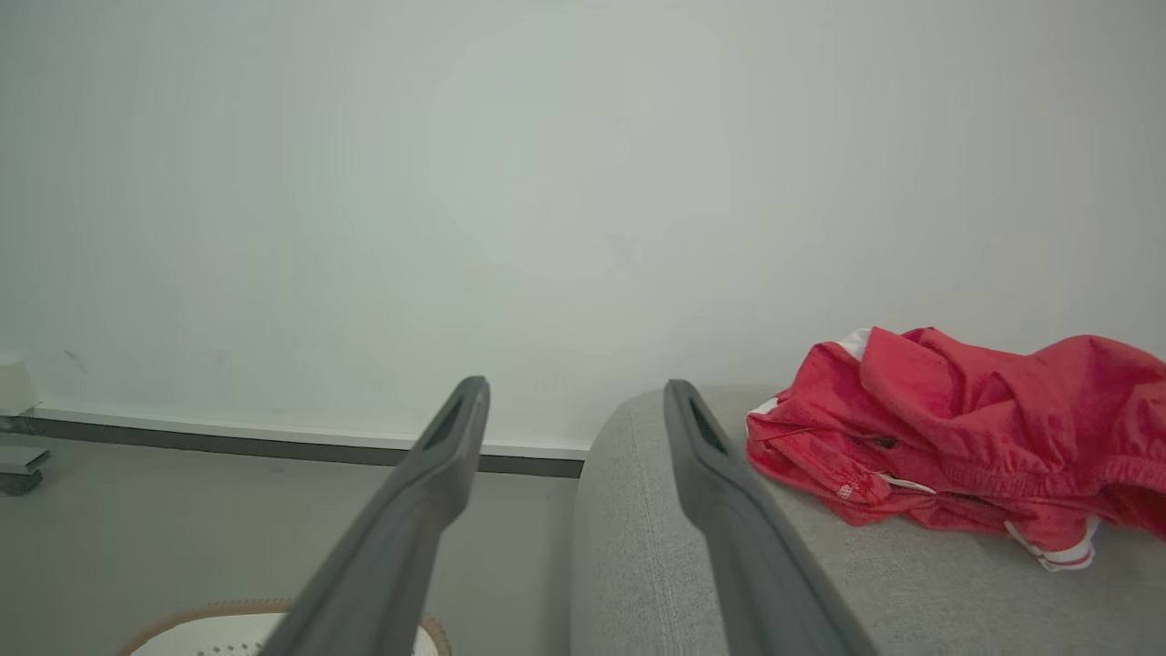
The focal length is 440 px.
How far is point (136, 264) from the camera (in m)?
0.647
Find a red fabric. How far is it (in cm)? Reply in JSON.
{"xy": [1026, 434], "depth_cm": 23.7}
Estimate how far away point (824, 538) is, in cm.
28.2
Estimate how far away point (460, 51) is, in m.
0.538
